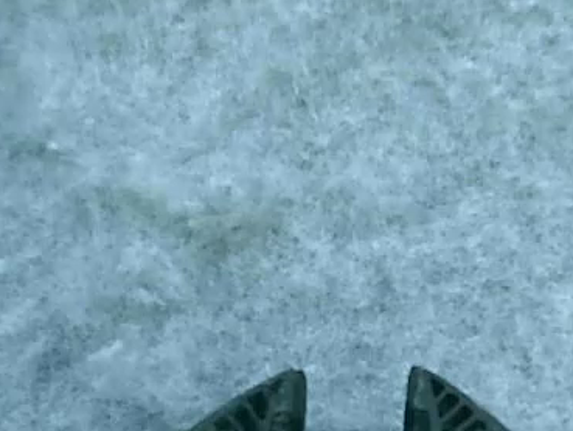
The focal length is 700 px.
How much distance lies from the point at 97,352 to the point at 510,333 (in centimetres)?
8.1

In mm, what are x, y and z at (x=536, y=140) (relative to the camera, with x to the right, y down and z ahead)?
(50, -15, 138)

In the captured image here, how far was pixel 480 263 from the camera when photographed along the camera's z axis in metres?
0.135

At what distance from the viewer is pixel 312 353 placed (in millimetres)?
136

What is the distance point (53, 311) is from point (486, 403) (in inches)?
3.43

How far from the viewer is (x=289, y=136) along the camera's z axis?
145mm

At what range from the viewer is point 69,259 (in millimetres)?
146

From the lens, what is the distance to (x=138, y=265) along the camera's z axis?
0.471 ft

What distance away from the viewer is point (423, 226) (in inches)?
5.42

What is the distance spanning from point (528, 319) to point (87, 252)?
0.291 feet

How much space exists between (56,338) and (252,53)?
7.0 centimetres

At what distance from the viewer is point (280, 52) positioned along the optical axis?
149mm

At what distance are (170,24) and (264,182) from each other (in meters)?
0.040

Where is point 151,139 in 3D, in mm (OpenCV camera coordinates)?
(-27, -15, 148)

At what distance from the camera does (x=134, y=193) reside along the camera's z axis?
0.147 meters

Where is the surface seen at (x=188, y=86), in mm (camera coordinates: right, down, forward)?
(-20, -26, 150)

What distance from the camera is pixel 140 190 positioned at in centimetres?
14.6
